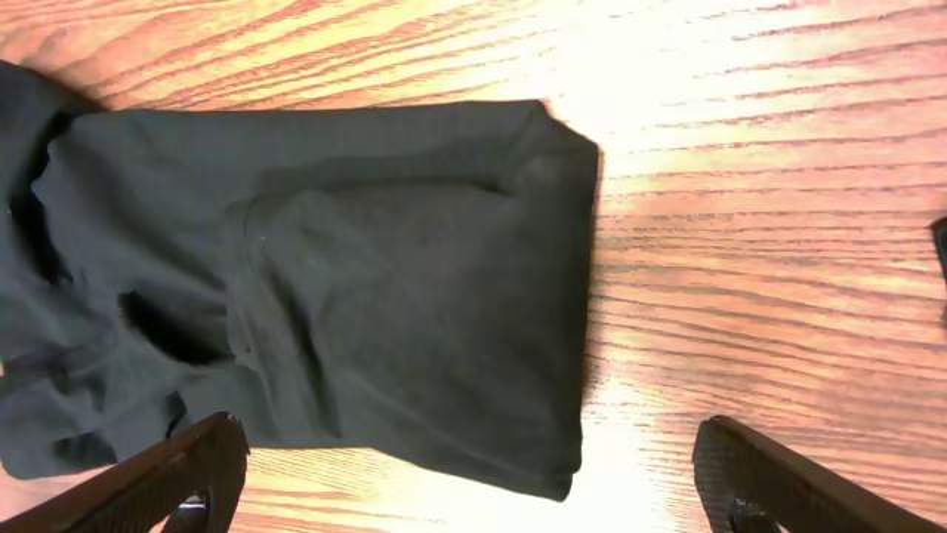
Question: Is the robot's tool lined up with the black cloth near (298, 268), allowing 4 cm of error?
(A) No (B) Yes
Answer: (A)

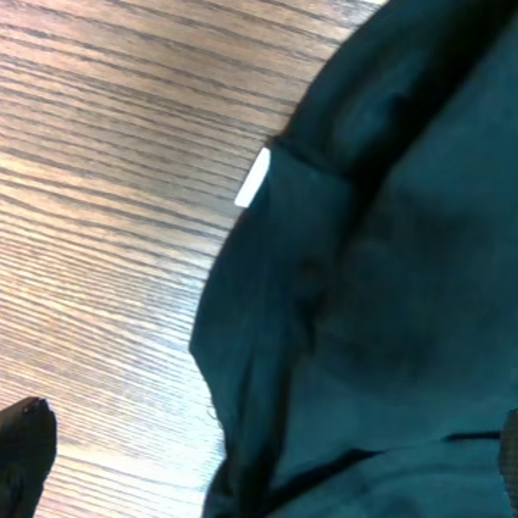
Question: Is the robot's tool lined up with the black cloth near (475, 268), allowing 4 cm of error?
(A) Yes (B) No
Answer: (B)

